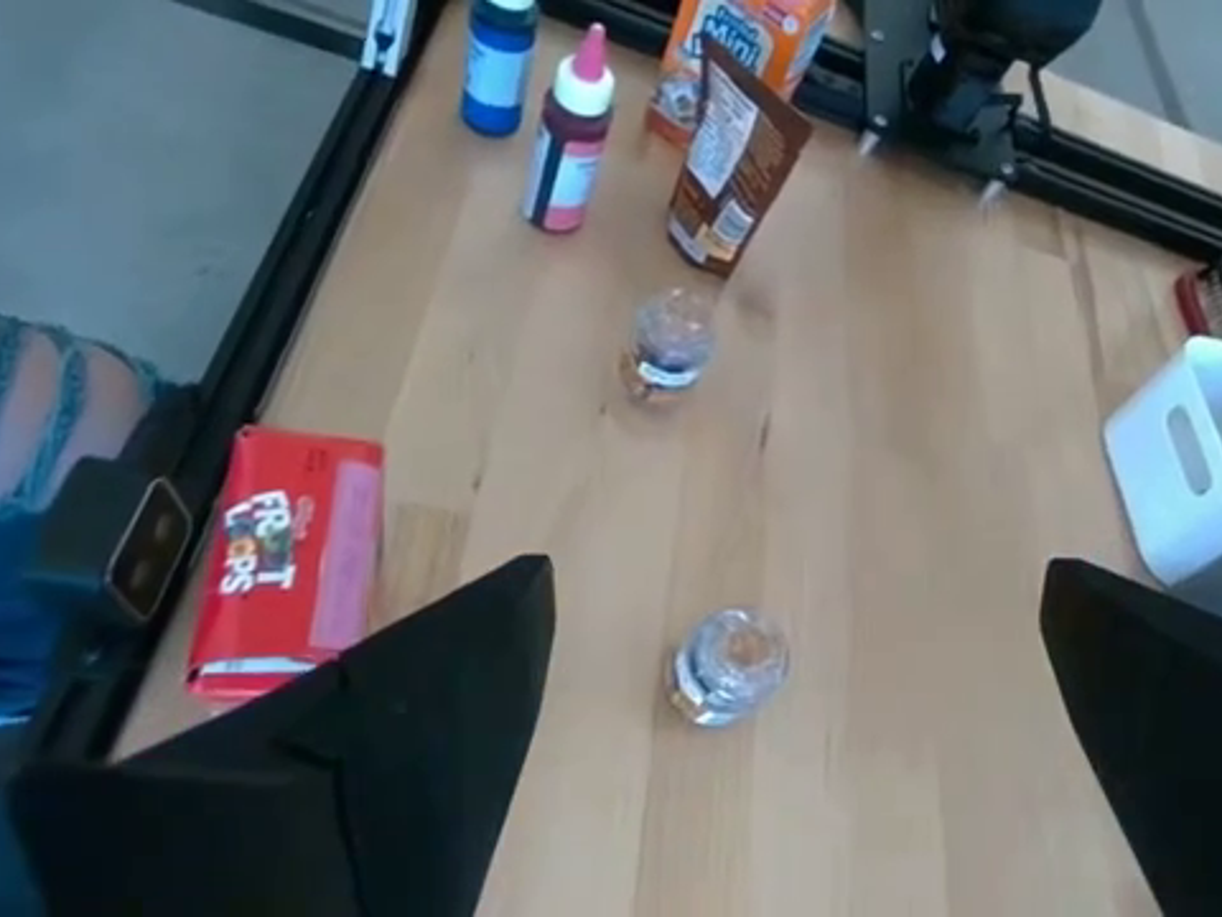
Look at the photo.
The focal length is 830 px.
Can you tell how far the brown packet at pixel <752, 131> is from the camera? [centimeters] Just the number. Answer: 42.0
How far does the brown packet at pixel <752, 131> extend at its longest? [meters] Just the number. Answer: 0.112
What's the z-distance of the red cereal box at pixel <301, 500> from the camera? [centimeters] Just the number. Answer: 22.6
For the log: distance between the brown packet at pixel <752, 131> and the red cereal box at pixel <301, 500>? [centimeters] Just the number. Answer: 29.3
